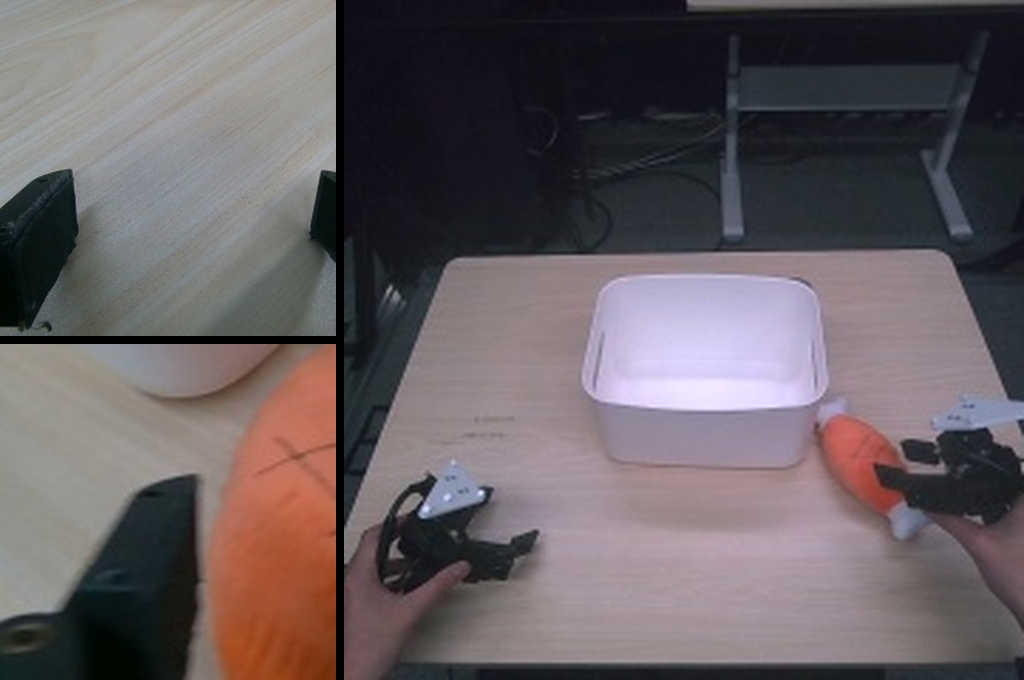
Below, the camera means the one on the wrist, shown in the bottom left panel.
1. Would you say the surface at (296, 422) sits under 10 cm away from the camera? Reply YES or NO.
NO.
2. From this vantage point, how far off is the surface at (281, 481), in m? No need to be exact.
0.15 m.
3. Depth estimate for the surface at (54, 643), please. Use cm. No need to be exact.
7 cm.
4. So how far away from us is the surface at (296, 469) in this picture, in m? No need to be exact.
0.15 m.
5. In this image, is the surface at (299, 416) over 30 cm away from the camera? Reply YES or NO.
NO.
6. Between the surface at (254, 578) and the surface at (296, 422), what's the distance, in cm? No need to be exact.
5 cm.
